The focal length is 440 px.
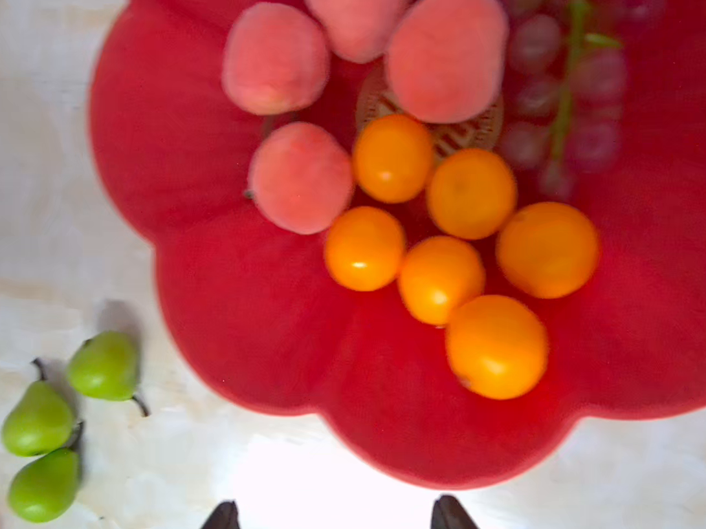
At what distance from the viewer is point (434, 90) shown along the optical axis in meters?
0.156

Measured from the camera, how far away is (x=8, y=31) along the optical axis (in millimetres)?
235

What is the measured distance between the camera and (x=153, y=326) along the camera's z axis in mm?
227

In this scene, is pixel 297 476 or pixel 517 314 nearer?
pixel 517 314

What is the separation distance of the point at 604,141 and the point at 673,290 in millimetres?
50

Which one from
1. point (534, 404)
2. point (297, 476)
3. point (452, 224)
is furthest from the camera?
point (297, 476)

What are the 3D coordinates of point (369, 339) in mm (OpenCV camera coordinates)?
(6, 28, 173)

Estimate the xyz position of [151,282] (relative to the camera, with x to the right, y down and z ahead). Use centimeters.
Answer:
(-10.6, 0.9, 22.6)

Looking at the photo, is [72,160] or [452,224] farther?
[72,160]

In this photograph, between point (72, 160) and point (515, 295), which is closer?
point (515, 295)

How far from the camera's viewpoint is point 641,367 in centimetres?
13.5

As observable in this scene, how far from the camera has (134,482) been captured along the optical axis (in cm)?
23.5

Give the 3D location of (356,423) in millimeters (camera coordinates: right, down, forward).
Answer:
(1, 53, 154)

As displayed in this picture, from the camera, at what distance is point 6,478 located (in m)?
0.255

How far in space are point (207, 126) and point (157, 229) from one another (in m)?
0.049

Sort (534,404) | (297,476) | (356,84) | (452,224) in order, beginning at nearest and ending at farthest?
(534,404)
(452,224)
(356,84)
(297,476)

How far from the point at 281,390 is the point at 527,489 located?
11.8cm

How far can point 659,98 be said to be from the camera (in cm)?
15.4

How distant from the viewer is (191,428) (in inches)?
8.89

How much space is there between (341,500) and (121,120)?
0.188m

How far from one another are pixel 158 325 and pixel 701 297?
0.749 ft

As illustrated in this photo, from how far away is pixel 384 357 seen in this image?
168mm

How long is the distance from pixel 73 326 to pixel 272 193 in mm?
155
